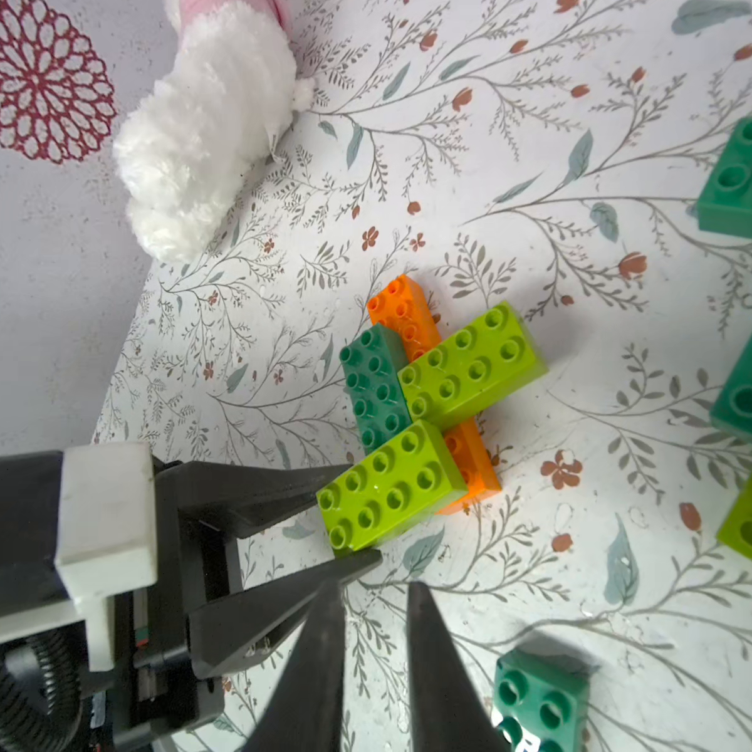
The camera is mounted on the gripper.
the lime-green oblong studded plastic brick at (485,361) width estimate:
1.4 inches.
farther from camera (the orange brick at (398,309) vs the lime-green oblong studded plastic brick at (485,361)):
The orange brick.
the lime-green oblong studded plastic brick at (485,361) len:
2.5 inches.
